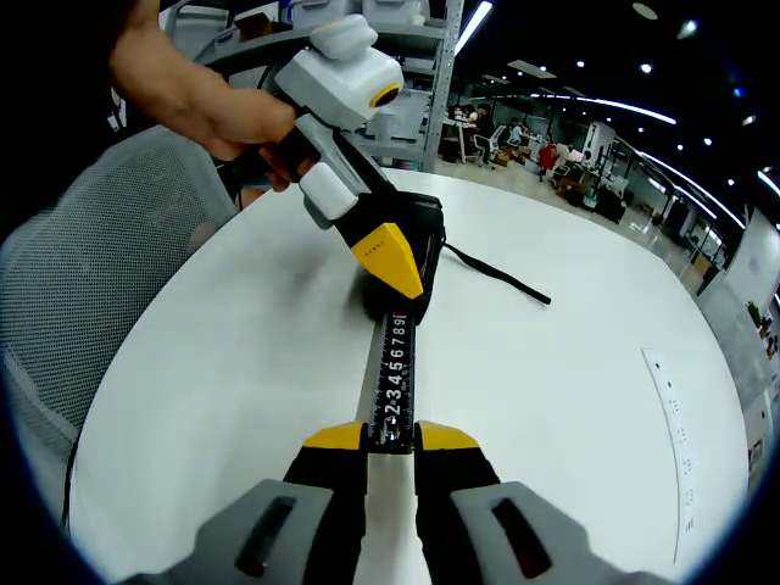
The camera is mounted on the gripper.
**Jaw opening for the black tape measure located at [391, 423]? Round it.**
about 2 cm

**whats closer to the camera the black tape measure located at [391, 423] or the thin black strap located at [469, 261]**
the black tape measure

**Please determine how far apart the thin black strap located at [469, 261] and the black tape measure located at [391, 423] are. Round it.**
about 20 cm

